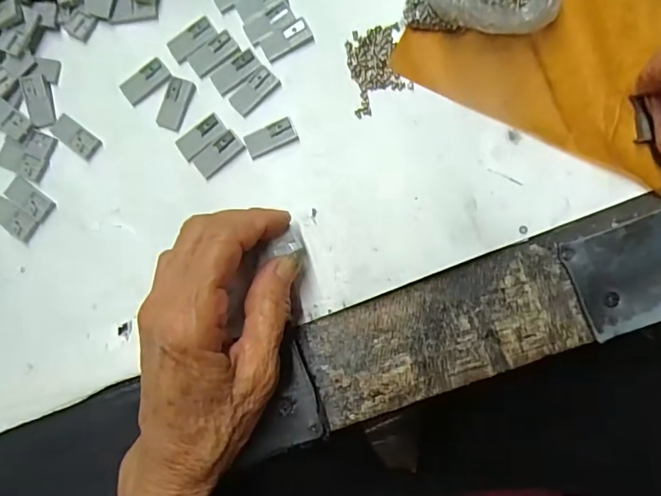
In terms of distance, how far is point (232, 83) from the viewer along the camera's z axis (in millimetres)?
268

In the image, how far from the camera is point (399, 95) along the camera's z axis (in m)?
0.27

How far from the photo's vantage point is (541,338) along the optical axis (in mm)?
256

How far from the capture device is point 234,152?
263mm

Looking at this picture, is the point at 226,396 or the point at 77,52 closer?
the point at 226,396

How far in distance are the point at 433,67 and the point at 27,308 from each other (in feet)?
0.84

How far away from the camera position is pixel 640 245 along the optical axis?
9.92 inches

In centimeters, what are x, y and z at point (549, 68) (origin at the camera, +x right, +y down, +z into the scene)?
(11.5, -9.5, 26.6)

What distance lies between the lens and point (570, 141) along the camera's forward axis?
0.846ft

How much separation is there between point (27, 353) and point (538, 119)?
0.976 ft

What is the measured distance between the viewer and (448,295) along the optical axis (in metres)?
0.26

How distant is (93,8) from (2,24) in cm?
4.9

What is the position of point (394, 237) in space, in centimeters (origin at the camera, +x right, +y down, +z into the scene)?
(3.2, -0.5, 25.1)

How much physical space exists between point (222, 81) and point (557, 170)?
184 mm

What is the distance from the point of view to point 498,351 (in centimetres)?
25.5

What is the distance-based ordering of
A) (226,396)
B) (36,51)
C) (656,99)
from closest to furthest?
(226,396)
(656,99)
(36,51)

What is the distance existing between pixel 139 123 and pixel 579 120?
9.24 inches

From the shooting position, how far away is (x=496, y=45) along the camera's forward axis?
26.7 centimetres

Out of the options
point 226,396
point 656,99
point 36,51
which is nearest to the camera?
point 226,396

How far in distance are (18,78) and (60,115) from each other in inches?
1.17

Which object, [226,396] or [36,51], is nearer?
[226,396]

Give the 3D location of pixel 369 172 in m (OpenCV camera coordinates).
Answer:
(0.020, -0.039, 0.257)
